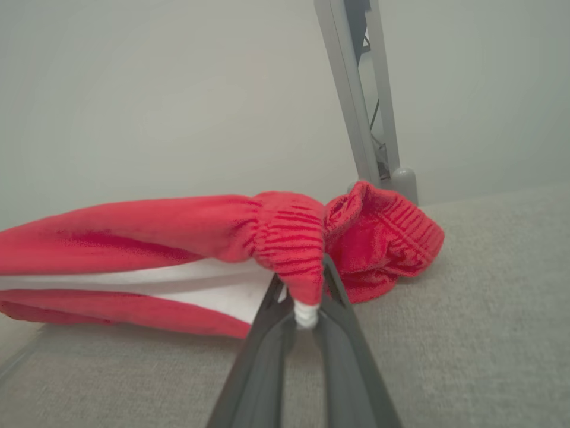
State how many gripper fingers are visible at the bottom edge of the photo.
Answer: Two fingers
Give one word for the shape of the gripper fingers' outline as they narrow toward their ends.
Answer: Tapered
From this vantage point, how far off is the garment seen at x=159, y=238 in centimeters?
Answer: Around 11.6 centimeters.
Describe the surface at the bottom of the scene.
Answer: It is a plain grey-beige surface that looks like carpet or woven fabric.
